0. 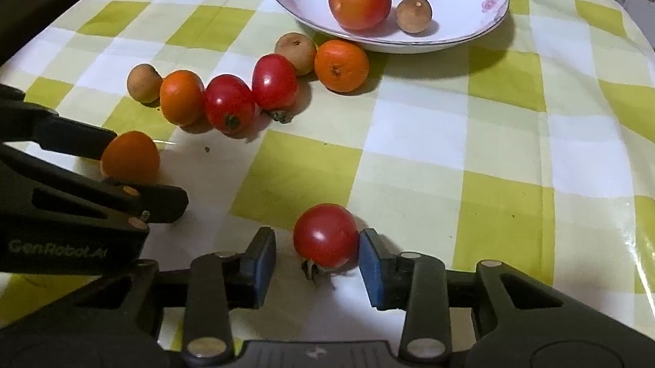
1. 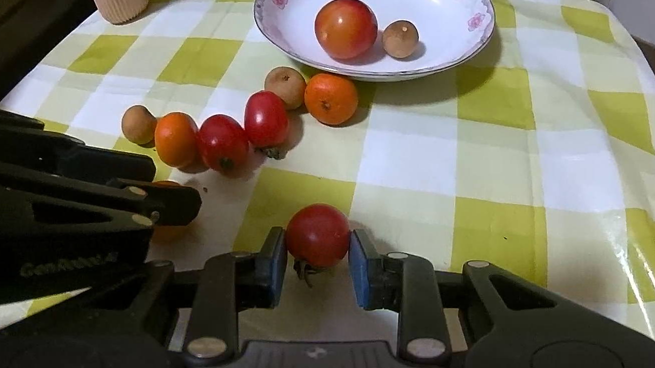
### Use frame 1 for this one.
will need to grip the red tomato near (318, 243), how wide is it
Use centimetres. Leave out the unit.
2.6

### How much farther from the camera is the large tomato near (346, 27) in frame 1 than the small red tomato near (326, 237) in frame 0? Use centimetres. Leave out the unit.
9.9

